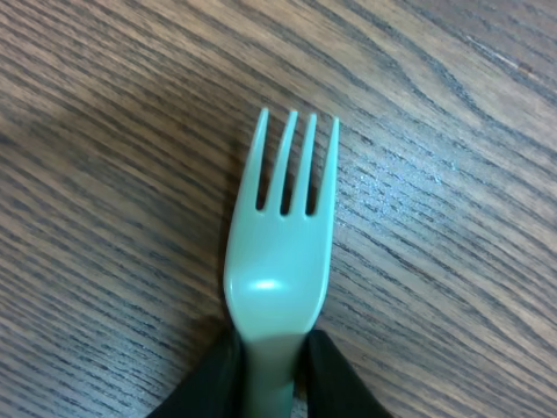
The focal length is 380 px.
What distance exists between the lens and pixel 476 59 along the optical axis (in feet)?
0.318

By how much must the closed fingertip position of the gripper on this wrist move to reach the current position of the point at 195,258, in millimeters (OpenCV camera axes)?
(-19, -22, 1)

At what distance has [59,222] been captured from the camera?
0.308 feet

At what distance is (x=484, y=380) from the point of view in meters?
0.101

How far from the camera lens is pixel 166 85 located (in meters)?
0.094

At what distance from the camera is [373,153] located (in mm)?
97

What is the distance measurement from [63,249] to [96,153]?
2.6 centimetres

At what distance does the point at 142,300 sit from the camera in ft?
0.314

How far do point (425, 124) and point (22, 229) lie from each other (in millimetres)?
106

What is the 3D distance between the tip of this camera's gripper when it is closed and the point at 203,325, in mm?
18

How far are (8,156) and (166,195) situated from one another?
0.133ft

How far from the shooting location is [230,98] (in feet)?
0.310

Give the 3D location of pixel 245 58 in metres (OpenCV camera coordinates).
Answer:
(-0.008, -0.038, 0.094)

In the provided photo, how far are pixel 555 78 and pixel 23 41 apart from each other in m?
0.135

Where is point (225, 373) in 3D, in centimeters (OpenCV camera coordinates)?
(-1.0, 3.2, 7.4)

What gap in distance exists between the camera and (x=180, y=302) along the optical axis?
0.096 metres

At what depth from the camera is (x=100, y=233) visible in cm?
9.4

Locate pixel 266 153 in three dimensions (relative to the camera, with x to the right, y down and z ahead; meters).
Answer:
(-0.003, -0.014, 0.095)

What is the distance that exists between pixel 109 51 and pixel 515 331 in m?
0.128

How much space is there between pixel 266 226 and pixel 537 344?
8.0cm

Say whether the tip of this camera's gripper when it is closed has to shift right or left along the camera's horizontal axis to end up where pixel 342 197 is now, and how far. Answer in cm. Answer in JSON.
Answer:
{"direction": "right", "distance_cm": 1.8}
